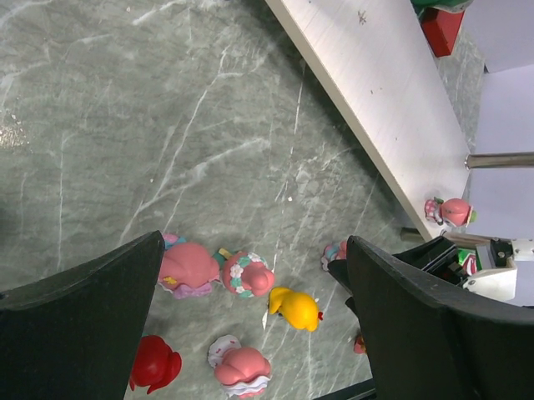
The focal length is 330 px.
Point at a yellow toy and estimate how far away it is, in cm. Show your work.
Location: (299, 308)
Endpoints: (287, 320), (304, 292)
Span in pixels = sqrt((304 - 287)^2 + (320 - 292)^2) = 33 px
Actual span: about 3.4 cm
Distance = focal length * actual span / span in pixels = 330 * 3.4 / 33 = 34.0 cm
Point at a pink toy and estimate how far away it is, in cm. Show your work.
Location: (242, 368)
Endpoints: (217, 380), (259, 353)
Span in pixels = sqrt((259 - 217)^2 + (380 - 353)^2) = 50 px
Actual span: about 4.4 cm
Distance = focal length * actual span / span in pixels = 330 * 4.4 / 50 = 29.0 cm
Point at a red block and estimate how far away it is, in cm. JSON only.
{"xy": [440, 25], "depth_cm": 56.0}
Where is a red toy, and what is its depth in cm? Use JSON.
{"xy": [158, 364], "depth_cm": 23.9}
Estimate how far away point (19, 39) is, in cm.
21.5
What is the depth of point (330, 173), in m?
0.429
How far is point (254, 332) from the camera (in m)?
0.360
